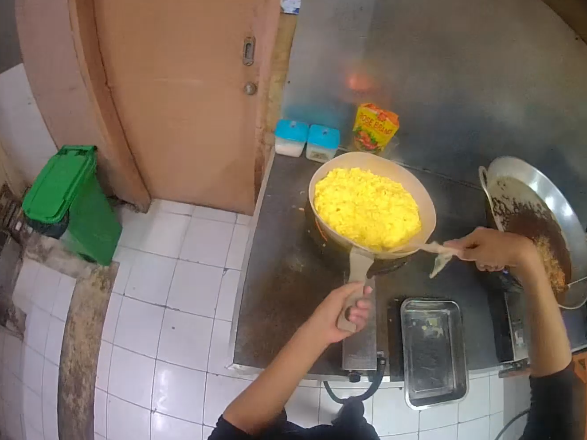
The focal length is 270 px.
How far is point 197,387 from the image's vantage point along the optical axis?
117.3cm

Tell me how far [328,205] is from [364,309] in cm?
26.4

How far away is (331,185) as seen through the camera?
0.64 meters

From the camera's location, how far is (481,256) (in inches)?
13.48

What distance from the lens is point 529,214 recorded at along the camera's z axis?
2.099 ft

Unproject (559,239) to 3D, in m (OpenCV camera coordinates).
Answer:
(0.943, 0.058, 0.620)

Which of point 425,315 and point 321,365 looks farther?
point 425,315

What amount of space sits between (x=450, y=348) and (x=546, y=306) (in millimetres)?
515

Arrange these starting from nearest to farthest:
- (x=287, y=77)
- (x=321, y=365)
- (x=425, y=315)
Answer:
(x=321, y=365) → (x=425, y=315) → (x=287, y=77)

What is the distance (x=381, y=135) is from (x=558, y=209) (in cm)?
71.5

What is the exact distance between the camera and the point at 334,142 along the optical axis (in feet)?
2.92

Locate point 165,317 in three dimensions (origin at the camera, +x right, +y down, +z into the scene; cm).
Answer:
(-75.3, 53.8, 136.2)

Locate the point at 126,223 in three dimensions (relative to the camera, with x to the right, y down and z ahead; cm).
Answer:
(-116.1, 0.8, 162.2)

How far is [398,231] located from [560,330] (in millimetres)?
454

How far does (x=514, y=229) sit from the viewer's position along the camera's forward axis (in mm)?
600

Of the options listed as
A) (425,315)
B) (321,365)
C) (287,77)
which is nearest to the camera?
(321,365)

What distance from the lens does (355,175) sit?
0.69m

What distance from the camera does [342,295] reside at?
426 millimetres

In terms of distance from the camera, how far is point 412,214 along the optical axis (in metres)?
0.65

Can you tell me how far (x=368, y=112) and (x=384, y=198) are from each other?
0.31 metres

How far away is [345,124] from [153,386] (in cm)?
157.5

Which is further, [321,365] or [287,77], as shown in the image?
[287,77]
